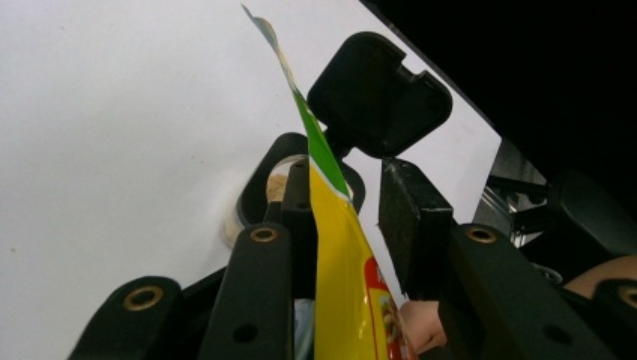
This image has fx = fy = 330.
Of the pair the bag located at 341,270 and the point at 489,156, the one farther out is the point at 489,156.
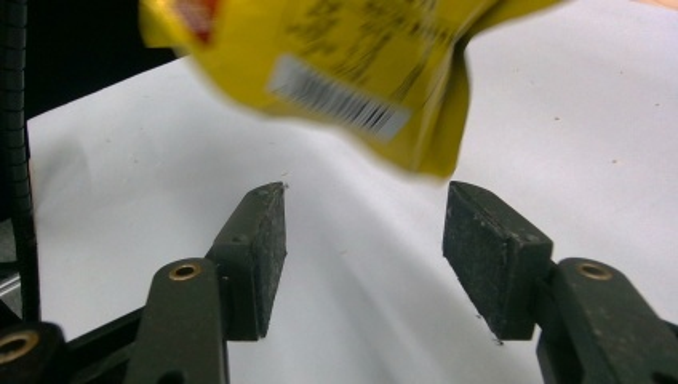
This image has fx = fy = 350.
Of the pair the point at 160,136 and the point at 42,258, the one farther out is the point at 160,136.
